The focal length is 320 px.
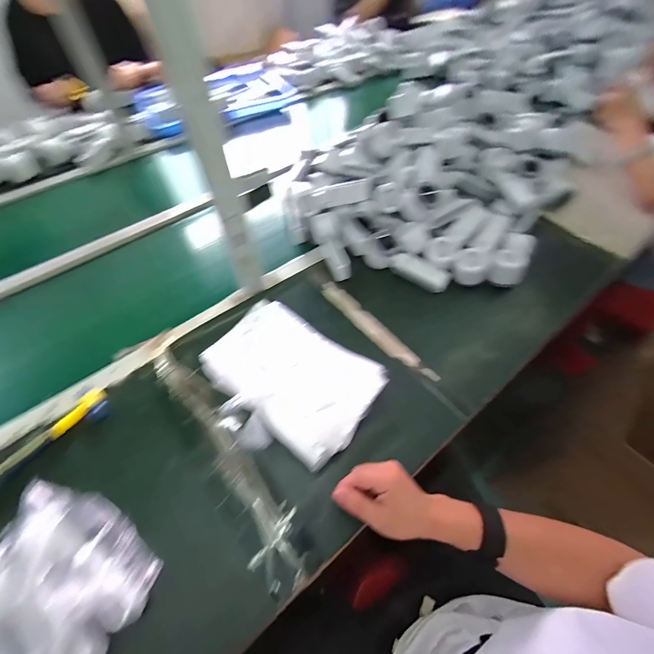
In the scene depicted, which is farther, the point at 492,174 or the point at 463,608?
the point at 492,174

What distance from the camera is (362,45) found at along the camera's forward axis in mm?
1334

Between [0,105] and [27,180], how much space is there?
143.1 cm

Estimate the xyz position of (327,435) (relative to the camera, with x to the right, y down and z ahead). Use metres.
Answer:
(0.001, 0.145, 0.429)

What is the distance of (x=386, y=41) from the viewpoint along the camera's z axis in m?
1.307

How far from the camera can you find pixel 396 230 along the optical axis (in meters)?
0.698

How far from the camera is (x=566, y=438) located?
3.729ft

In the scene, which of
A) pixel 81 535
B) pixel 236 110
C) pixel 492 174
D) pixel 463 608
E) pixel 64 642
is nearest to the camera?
pixel 64 642

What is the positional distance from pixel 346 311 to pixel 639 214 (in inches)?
33.55

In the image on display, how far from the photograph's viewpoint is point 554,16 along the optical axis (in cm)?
116.4

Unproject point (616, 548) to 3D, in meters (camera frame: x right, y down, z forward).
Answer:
(0.322, 0.247, 0.358)

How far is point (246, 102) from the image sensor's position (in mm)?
1124

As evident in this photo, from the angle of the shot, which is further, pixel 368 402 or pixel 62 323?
pixel 62 323

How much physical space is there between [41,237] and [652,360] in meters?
1.739

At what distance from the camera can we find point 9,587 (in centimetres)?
33.9

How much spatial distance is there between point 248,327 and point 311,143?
0.730 meters

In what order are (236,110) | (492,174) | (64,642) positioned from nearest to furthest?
(64,642)
(492,174)
(236,110)

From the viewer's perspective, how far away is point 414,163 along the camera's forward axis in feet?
2.306

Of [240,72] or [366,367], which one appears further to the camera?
[240,72]

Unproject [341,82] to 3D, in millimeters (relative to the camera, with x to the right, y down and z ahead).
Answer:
(56, -935, 1232)

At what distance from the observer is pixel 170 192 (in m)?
1.068

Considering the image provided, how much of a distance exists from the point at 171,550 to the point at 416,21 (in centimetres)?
225.2

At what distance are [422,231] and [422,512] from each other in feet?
1.607
